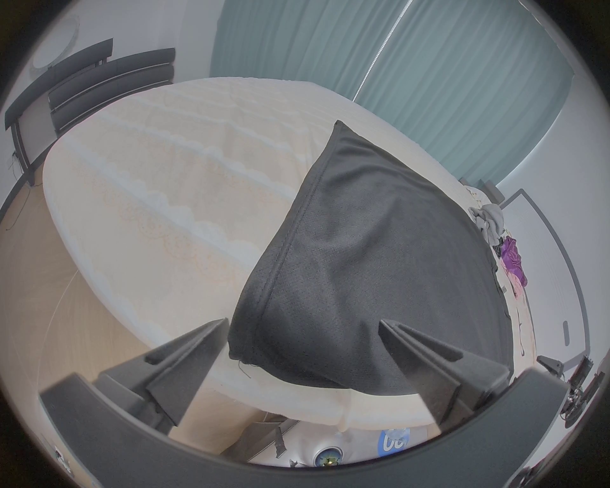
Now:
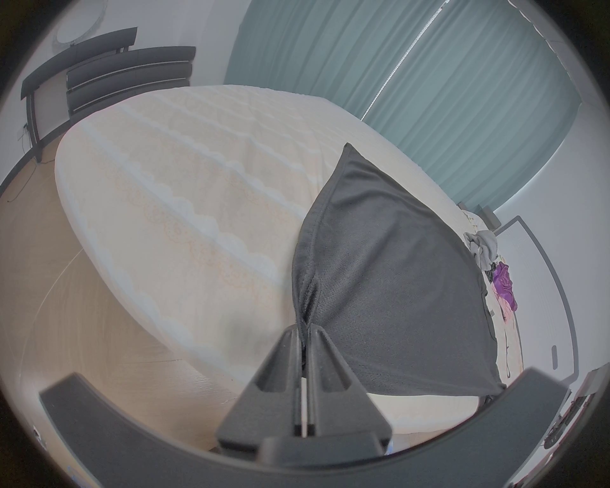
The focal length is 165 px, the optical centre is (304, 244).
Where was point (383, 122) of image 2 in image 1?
[375, 102]
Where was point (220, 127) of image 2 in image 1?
[199, 117]
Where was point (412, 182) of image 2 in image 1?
[411, 158]
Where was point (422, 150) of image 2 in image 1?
[418, 126]
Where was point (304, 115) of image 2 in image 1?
[290, 98]
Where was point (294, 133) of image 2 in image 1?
[278, 115]
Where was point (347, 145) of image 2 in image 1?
[338, 122]
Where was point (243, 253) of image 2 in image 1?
[222, 241]
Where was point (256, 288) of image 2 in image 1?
[238, 280]
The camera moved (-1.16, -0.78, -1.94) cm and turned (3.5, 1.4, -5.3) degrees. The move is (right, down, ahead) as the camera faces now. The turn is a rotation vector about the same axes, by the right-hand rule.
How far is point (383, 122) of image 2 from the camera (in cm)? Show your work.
Same point in image 1: (375, 102)
Lens distortion: too large to triangulate
Estimated depth: about 117.8 cm
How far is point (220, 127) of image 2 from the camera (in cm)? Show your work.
Same point in image 1: (199, 117)
Lens distortion: too large to triangulate
Estimated depth: about 20.8 cm
